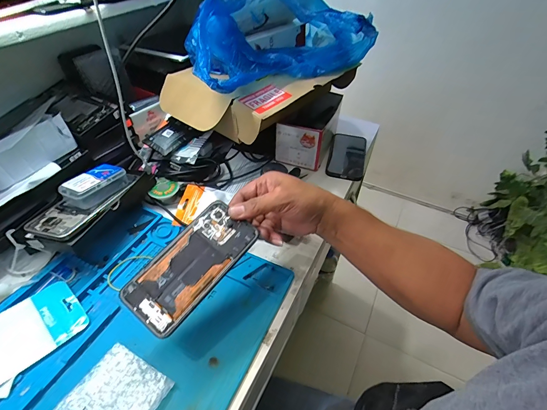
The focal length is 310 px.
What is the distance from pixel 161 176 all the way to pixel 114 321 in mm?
263

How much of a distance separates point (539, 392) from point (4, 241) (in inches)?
24.05

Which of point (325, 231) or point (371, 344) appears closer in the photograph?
point (325, 231)

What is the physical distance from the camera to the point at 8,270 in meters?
0.44

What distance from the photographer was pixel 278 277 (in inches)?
17.61

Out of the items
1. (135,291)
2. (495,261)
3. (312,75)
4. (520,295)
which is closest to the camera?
(520,295)

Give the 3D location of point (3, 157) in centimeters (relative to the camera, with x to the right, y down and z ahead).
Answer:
(-38.2, -6.7, 43.5)

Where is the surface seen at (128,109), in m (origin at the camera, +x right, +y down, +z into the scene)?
(-0.281, -0.187, 0.598)

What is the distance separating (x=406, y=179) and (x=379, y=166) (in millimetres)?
176

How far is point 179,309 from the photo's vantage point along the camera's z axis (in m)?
0.34

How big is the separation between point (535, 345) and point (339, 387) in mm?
1028

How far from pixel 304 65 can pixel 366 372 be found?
1.08 metres

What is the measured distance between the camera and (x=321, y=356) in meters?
1.15

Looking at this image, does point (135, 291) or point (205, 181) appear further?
point (205, 181)

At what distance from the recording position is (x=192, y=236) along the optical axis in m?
0.38

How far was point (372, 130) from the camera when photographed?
78.6 centimetres

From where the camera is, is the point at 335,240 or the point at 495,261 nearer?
the point at 335,240

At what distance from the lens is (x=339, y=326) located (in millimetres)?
1168

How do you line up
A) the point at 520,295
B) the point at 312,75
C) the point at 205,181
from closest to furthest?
1. the point at 520,295
2. the point at 312,75
3. the point at 205,181

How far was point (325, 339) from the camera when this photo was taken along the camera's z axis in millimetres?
1167

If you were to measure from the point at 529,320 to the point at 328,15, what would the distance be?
1.490 feet

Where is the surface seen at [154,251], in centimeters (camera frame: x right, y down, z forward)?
(-18.4, 7.2, 47.5)

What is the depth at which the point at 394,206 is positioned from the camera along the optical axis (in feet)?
5.68
